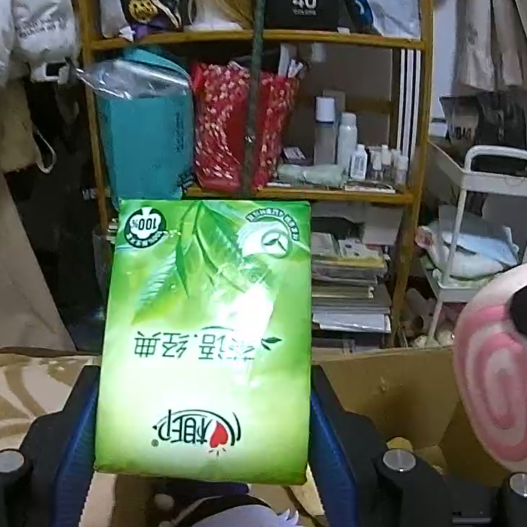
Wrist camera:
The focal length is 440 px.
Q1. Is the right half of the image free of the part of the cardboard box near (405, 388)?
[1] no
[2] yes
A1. 1

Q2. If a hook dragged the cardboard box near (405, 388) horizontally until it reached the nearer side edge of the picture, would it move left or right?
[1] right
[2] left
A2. 1

